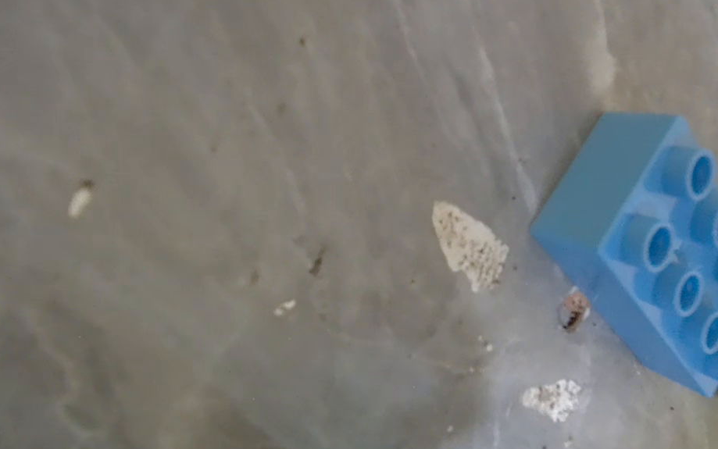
Estimate the distance from the camera to the point at (87, 62). Use centimeters. -> 7.1 cm
Estimate the distance from the camera to the point at (594, 188). Use centimeters. -> 10.1 cm
Estimate the distance from the camera to the point at (248, 308). Use centimeters. -> 8.5 cm
